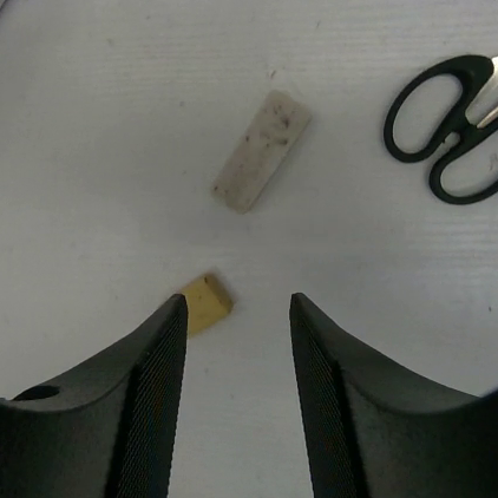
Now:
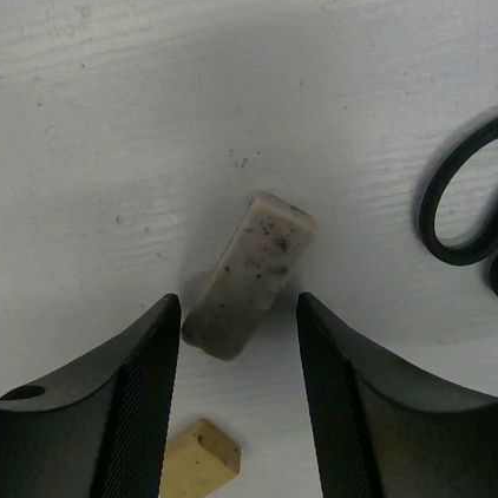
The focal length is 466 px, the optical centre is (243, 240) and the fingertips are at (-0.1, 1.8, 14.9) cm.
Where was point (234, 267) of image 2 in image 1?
[252, 137]
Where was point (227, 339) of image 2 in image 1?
[241, 193]
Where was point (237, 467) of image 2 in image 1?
[229, 309]
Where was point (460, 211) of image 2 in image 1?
[411, 123]
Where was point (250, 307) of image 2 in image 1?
[261, 169]
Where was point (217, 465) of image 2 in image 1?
[214, 302]
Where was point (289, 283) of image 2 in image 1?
[289, 153]
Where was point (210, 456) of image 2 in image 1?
[210, 293]
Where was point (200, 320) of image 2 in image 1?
[224, 175]
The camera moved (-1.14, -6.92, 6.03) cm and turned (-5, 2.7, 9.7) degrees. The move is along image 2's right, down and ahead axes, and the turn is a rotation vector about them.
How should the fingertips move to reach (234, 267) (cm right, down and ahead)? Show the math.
Match in image 1: (252, 137)
Lens distortion: small
Without the rotation = (252, 137) rotated by (5, -2.7, -9.7) degrees = (209, 95)
Disparity in y = 95 - 267 = -172 px
Pixels from centre = 95 - 240 = -145 px
Depth = (focal length · move down - pixels from centre · move ahead) / disparity = (466 · (-6.92) - (-145) · 6.03) / (-172) = (-3224.72 - (-874.35)) / (-172) = -2350.37 / (-172) = 13.7 cm
Right of the camera = (x - centre x) · depth / focal length = (234 - 243) · 13.7 / 466 = -0.3 cm
Down from the camera = (y - centre y) · depth / focal length = (267 - 240) · 13.7 / 466 = 0.8 cm
From the fingertips = (right, down, depth) - fingertips = (-0.3, 0.8, 13.7) - (-0.1, 1.8, 14.9) = (-0.2, -1.0, -1.2) cm
If I closed now, would that point be between the fingertips? maybe
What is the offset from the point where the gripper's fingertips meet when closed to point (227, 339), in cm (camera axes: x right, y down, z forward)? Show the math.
Match in image 1: (241, 193)
Lens distortion: small
Without the rotation = (241, 193) rotated by (5, -2.7, -9.7) degrees = (207, 154)
Disparity in y = 154 - 339 = -185 px
Pixels from centre = 154 - 240 = -86 px
Depth = (focal length · move down - pixels from centre · move ahead) / disparity = (466 · (-6.92) - (-86) · 6.03) / (-185) = (-3224.72 - (-518.58)) / (-185) = -2706.14 / (-185) = 14.6 cm
Right of the camera = (x - centre x) · depth / focal length = (227 - 243) · 14.6 / 466 = -0.5 cm
Down from the camera = (y - centre y) · depth / focal length = (339 - 240) · 14.6 / 466 = 3.1 cm
From the fingertips = (right, down, depth) - fingertips = (-0.5, 3.1, 14.6) - (-0.1, 1.8, 14.9) = (-0.4, 1.3, -0.3) cm
If I closed now, would that point be between the fingertips? yes
